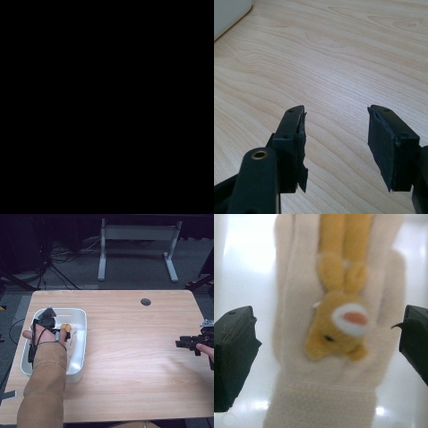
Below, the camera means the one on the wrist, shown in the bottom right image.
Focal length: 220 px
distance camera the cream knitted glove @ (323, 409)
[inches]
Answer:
6.1
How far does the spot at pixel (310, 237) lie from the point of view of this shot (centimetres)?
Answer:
16.2
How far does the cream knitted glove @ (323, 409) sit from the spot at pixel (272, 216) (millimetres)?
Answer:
163
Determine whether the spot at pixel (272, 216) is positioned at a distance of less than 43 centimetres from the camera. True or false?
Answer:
True.
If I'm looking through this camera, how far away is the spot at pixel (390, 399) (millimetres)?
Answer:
186
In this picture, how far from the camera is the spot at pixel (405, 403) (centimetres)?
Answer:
18.7
